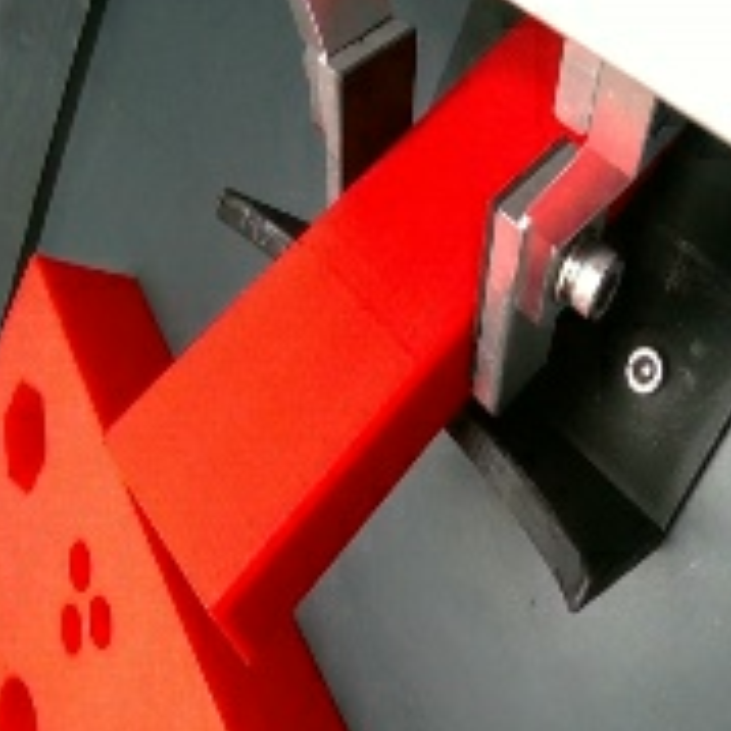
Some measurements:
Q1. Report the point-to-point distance between the spot at (291, 602) and the spot at (569, 541).
A. 56 millimeters
B. 570 millimeters
C. 263 millimeters
D. 122 millimeters
A1. A. 56 millimeters

Q2. Looking at this photo, would you say the spot at (500, 22) is nearer to the camera than the spot at (643, 434)?
A. No
B. Yes
A2. A. No

Q3. Can you measure the spot at (704, 308) to the spot at (500, 22)?
A. 168 millimeters
B. 93 millimeters
A3. B. 93 millimeters

Q4. depth of the spot at (569, 541)
A. 122 millimeters
B. 203 millimeters
A4. A. 122 millimeters

Q5. Identify whichever of the spot at (161, 218) and the spot at (704, 308) lies farther from the camera.
A. the spot at (704, 308)
B. the spot at (161, 218)
A5. B. the spot at (161, 218)

